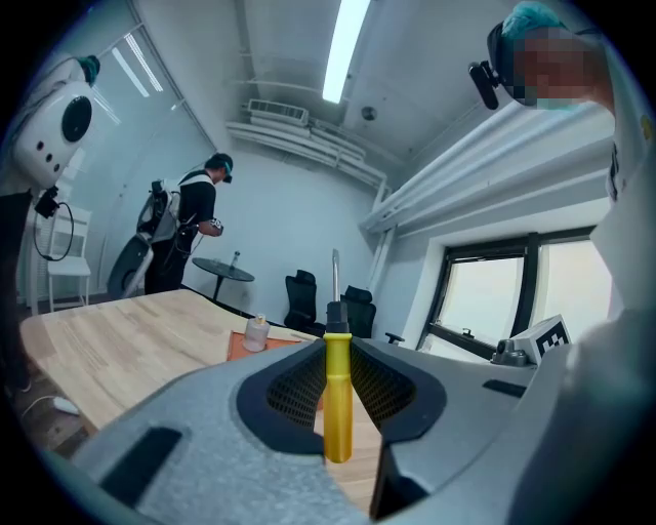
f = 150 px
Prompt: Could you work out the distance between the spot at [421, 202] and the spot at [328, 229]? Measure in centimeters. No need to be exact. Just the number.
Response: 137

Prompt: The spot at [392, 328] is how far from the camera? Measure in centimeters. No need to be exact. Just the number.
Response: 157

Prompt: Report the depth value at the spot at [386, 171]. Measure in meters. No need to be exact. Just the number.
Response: 2.30

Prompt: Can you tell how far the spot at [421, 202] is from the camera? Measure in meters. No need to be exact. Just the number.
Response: 1.32

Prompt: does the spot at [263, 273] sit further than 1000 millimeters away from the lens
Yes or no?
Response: Yes

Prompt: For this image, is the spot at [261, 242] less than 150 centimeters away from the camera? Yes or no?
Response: No

